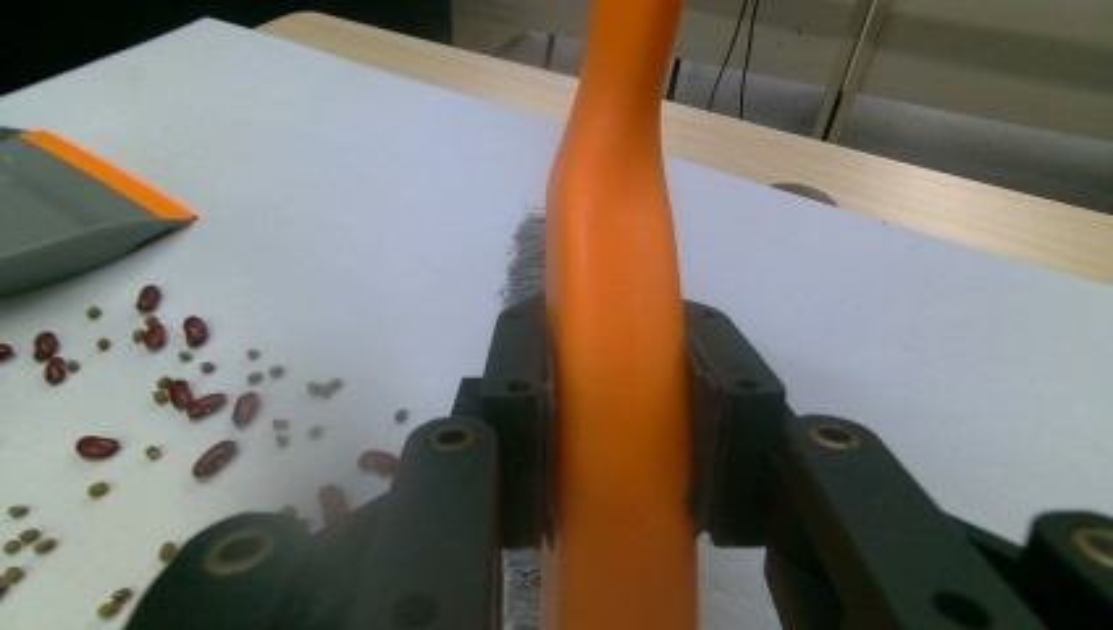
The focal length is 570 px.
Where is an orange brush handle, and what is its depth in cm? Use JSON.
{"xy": [620, 557], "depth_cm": 7.7}
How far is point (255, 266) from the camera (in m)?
0.29
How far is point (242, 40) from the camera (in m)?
0.49
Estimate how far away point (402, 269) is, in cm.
28.5
